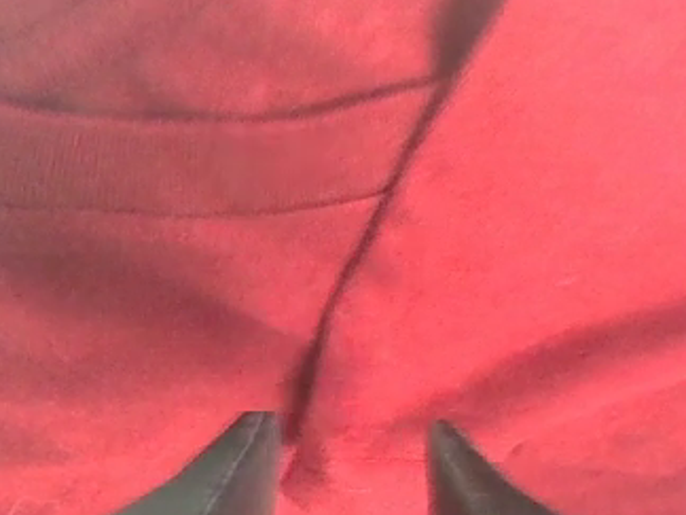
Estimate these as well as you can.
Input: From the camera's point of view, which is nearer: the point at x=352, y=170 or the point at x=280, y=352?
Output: The point at x=352, y=170.
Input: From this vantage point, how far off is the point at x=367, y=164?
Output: About 0.149 m.
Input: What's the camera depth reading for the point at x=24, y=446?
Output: About 0.171 m.
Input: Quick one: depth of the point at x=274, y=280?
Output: About 0.161 m.
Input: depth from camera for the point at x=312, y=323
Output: About 0.170 m.
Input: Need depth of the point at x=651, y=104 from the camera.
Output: About 0.153 m.
